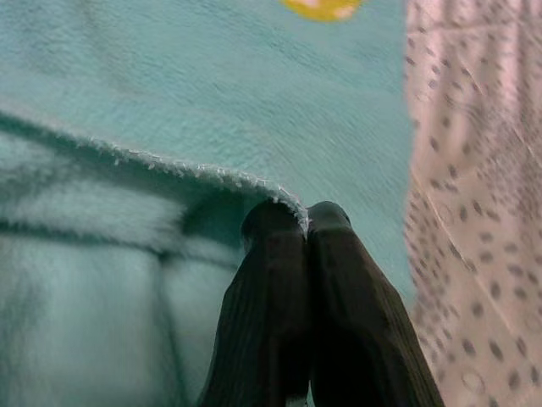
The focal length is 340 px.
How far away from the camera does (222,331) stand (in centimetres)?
5.8

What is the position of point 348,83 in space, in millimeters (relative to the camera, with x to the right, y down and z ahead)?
(37, -57, 165)

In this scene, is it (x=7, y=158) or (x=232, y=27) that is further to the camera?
(x=232, y=27)

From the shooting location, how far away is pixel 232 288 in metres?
0.07

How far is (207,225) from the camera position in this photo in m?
0.09

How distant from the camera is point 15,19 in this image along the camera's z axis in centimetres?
9.9

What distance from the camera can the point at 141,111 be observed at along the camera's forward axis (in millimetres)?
100

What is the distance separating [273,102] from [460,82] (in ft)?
0.47

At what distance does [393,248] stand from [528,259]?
83 mm

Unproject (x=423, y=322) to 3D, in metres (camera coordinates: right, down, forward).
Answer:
(0.062, 0.049, 0.139)

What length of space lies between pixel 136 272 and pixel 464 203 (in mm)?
163

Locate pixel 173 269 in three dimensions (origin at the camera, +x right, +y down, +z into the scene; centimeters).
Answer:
(-2.6, 1.8, 9.1)

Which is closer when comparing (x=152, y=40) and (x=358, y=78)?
(x=152, y=40)

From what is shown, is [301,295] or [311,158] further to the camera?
[311,158]

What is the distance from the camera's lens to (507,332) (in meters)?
0.15

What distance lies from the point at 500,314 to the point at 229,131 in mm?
146

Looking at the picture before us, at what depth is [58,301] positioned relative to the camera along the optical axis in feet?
0.27

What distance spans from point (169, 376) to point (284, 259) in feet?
0.15

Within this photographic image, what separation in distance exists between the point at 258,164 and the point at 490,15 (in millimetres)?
270

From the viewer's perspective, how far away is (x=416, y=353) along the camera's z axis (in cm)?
5.8

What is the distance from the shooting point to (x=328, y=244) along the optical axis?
0.233 feet

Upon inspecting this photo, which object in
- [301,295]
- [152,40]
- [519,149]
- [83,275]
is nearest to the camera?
[301,295]

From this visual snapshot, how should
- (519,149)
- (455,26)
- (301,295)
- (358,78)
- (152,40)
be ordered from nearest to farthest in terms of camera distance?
(301,295) < (152,40) < (358,78) < (519,149) < (455,26)
